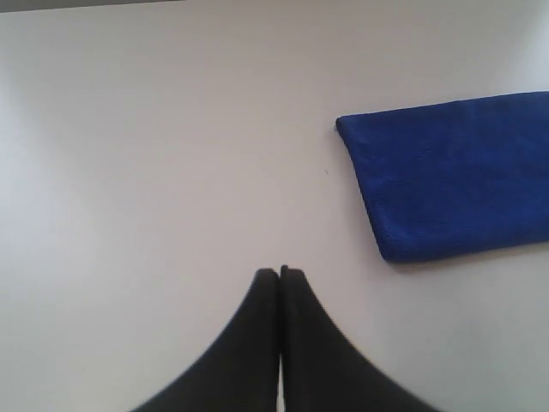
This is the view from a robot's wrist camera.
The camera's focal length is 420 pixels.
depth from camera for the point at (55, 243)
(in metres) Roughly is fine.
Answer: approximately 0.39 meters
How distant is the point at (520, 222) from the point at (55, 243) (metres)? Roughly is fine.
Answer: approximately 0.43 meters
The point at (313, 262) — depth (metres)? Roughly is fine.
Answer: approximately 0.38 meters
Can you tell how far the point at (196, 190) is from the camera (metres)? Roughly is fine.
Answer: approximately 0.43 meters
